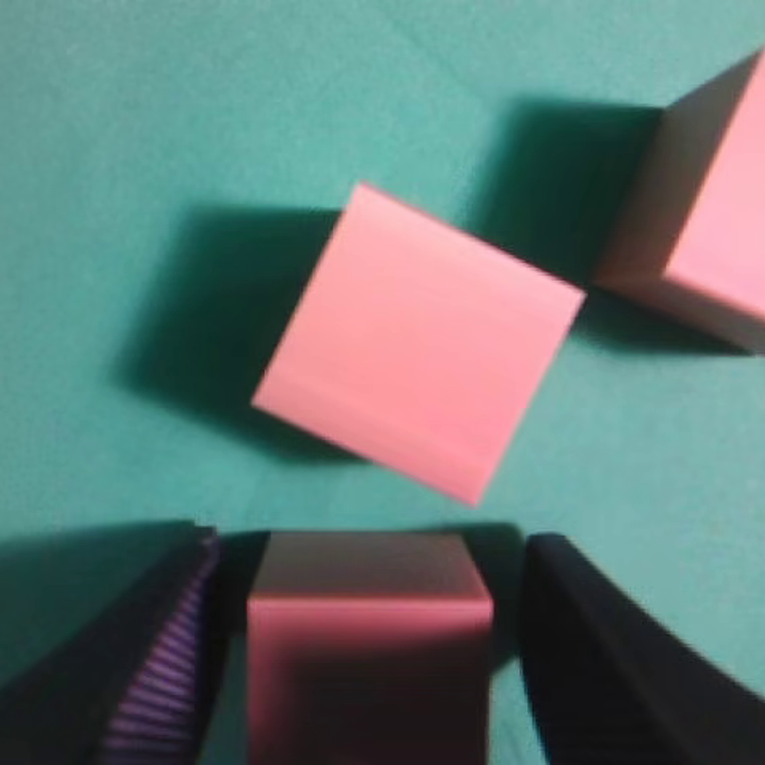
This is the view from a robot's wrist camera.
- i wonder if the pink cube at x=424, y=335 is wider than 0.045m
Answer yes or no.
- No.
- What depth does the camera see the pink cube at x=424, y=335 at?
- About 3.7in.
